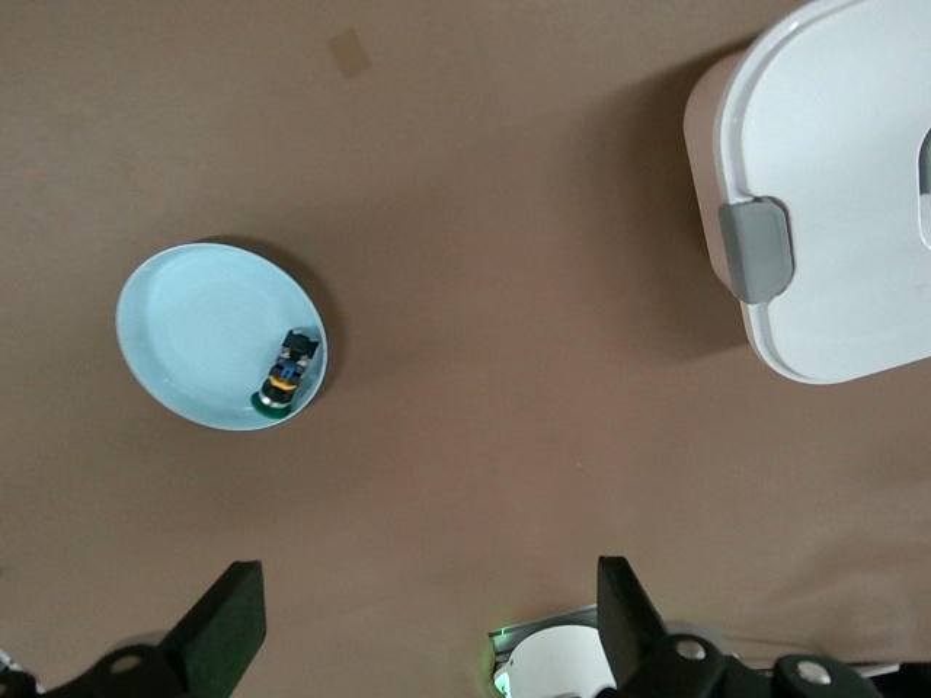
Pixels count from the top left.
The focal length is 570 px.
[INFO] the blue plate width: 186 mm
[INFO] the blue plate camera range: 511 mm
